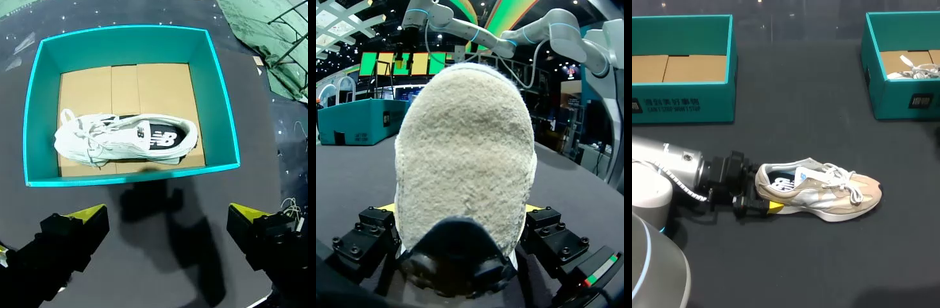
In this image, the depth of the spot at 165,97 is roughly 15.7 inches.
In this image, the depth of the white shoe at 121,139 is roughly 11.2 inches.
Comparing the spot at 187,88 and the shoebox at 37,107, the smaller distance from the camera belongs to the shoebox at 37,107.
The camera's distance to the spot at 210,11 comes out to 56.3 inches.
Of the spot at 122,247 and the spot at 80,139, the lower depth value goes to the spot at 80,139.
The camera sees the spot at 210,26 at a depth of 54.7 inches.
